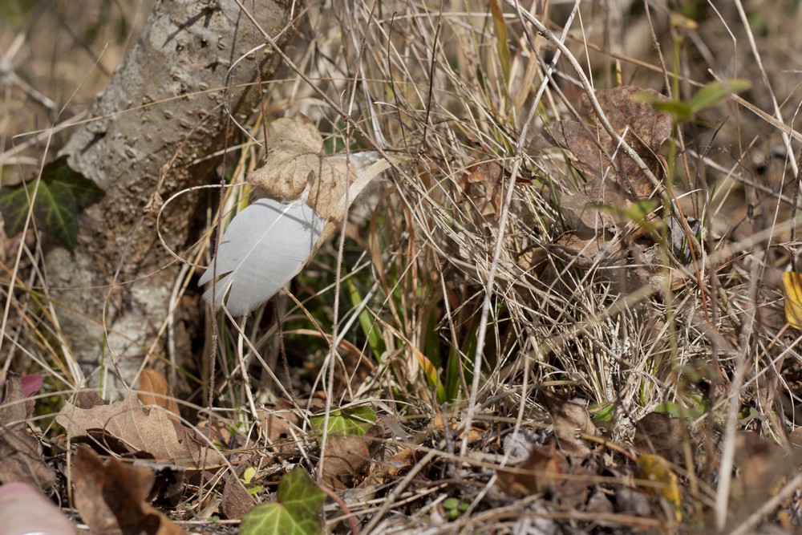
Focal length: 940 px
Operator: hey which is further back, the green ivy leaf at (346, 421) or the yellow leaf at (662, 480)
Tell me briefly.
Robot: the green ivy leaf
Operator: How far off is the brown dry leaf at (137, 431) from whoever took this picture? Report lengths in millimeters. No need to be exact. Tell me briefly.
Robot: Somewhere near 419 millimetres.
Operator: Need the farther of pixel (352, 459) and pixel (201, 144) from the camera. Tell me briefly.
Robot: pixel (201, 144)
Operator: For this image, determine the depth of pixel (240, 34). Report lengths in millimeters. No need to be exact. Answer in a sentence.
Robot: It's 480 millimetres away.
